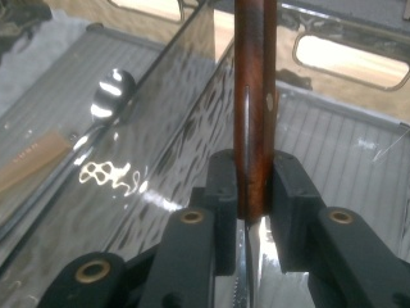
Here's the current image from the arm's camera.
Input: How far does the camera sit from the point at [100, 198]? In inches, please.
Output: 6.7 inches
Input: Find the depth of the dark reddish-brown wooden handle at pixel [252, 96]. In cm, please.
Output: 8.8 centimeters
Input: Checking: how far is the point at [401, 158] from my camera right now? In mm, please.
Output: 211 millimeters
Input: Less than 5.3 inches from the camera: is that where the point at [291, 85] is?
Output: nope
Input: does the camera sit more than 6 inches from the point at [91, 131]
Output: yep
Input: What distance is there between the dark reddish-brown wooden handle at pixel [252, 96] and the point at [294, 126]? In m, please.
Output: 0.157 meters
